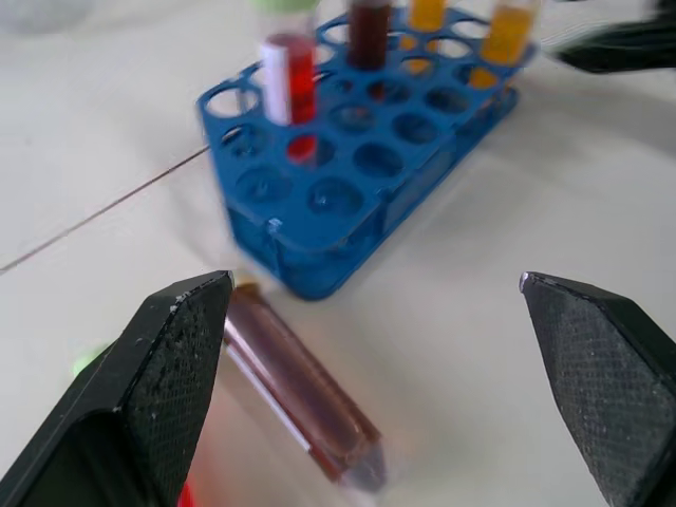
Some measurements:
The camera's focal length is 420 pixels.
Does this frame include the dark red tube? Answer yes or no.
Yes.
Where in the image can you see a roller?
I don't see any roller in this image.
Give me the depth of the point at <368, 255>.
That's 24.2 centimeters.
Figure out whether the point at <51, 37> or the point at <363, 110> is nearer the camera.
The point at <363, 110> is closer.
